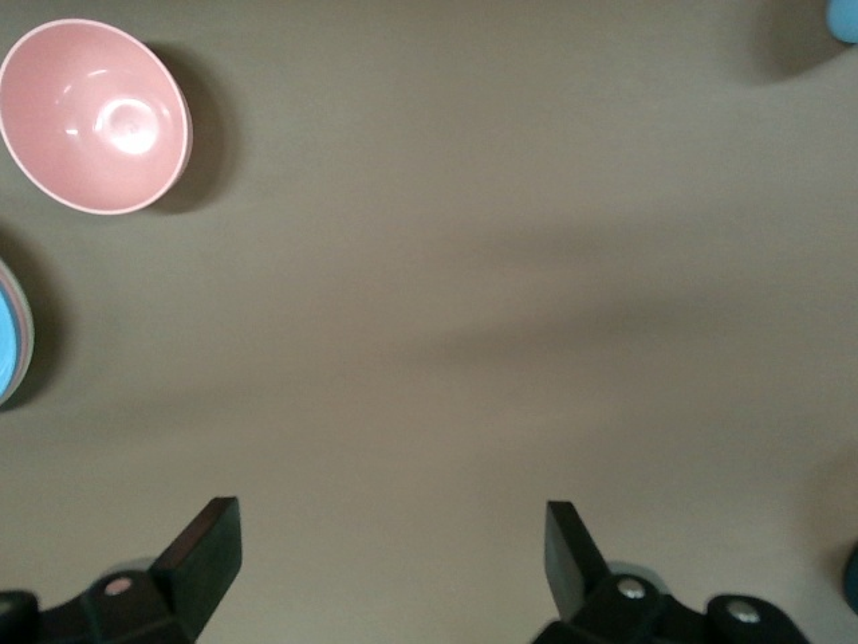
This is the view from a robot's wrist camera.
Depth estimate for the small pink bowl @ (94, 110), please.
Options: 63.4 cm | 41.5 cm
41.5 cm

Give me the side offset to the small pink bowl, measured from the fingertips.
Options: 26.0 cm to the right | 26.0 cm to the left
26.0 cm to the left

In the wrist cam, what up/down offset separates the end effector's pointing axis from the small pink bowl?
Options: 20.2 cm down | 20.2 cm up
20.2 cm up

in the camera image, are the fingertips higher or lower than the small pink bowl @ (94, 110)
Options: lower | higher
lower

